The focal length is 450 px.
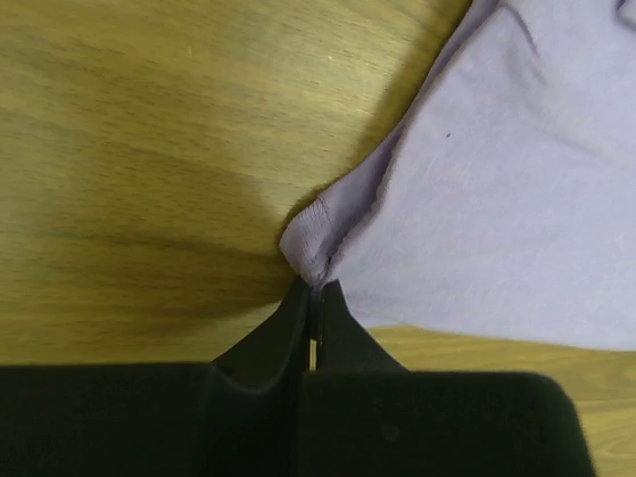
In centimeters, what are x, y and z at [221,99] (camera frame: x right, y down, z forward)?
(-2.6, -3.8, 12.2)

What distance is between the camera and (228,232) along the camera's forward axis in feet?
0.451

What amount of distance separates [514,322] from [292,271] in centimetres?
12.2

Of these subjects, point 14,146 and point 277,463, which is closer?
point 277,463

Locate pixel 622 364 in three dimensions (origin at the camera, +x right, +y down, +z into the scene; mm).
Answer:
(190, 79, 268)

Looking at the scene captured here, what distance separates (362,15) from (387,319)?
109 mm

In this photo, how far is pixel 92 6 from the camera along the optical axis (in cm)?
10.3

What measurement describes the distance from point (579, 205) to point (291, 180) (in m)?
0.138

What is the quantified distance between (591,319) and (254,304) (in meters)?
0.187

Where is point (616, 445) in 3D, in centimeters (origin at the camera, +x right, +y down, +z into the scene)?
(21.3, 14.8, 30.9)

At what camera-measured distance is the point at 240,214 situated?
5.38 inches

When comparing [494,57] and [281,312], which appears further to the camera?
[494,57]

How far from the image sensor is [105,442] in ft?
0.103

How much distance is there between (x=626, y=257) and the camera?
224 mm

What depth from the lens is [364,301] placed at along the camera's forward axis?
0.166m

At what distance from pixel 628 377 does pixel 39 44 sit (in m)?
0.343

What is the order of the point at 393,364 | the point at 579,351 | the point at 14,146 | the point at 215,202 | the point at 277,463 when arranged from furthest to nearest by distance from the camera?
the point at 579,351 → the point at 215,202 → the point at 14,146 → the point at 393,364 → the point at 277,463

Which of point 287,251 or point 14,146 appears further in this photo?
point 287,251

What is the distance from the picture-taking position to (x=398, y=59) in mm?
136

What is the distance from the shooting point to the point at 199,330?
0.147 metres

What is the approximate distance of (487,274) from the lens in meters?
0.189

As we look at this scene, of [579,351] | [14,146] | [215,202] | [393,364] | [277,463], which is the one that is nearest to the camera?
[277,463]
